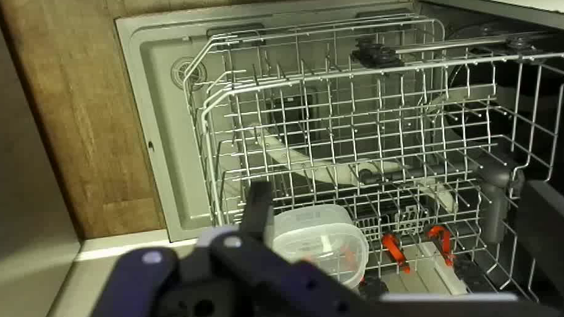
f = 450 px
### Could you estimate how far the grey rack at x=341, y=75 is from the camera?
0.589 metres

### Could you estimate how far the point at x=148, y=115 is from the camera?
1.125 metres

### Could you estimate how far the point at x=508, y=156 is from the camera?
0.788 metres

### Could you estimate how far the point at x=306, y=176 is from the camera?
0.819 metres

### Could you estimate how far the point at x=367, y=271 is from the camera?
0.918 metres

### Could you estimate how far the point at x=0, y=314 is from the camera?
0.963 metres

